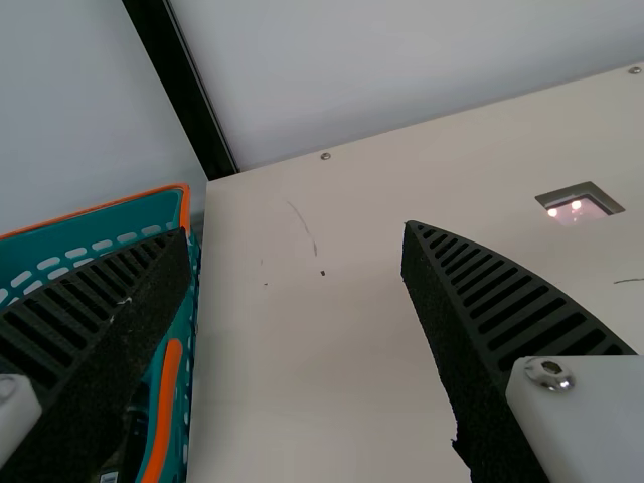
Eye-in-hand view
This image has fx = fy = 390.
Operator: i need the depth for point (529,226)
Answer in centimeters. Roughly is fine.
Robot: 38 centimeters
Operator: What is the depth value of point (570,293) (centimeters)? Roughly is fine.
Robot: 33 centimeters
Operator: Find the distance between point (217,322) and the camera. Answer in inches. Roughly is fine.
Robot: 15 inches
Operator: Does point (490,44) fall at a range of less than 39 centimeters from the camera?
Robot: nope
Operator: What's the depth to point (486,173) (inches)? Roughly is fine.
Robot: 18 inches
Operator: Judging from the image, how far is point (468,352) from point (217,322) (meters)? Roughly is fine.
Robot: 0.32 meters
